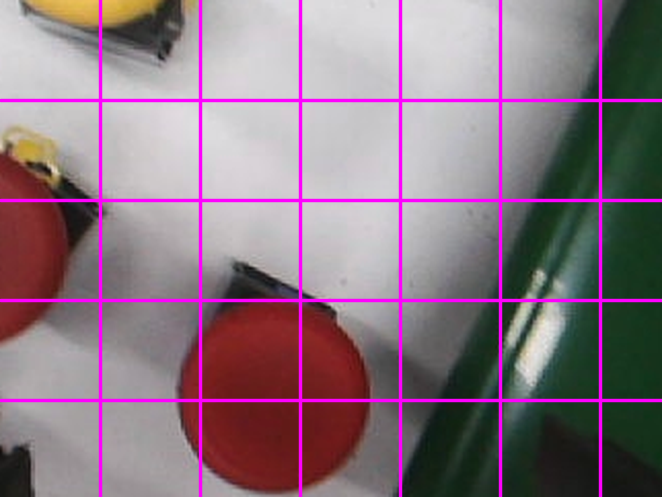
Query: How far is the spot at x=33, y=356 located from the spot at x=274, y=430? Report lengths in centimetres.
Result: In the real scene, the spot at x=33, y=356 and the spot at x=274, y=430 are separated by 9.5 cm, point to point.
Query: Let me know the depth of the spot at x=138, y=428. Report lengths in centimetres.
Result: By my estimate, the spot at x=138, y=428 is 27.0 cm from the camera.
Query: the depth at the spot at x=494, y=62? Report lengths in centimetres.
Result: The spot at x=494, y=62 sits 27.8 cm from the camera.
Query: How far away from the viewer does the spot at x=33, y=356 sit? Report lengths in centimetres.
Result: The distance between the lens and the spot at x=33, y=356 is 26.5 cm.
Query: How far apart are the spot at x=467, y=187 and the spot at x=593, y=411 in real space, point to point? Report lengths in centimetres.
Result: The spot at x=467, y=187 and the spot at x=593, y=411 are 8.5 cm apart.
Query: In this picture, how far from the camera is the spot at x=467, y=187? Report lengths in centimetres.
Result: The depth of the spot at x=467, y=187 is 27.8 cm.
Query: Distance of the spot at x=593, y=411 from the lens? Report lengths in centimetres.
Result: Looking through the camera, the spot at x=593, y=411 is about 21.3 cm away.
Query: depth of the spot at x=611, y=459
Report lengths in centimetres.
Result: The z-distance from the camera to the spot at x=611, y=459 is 11.1 cm.
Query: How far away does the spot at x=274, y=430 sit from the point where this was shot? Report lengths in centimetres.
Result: In camera coordinates, the spot at x=274, y=430 has a depth of 19.9 cm.
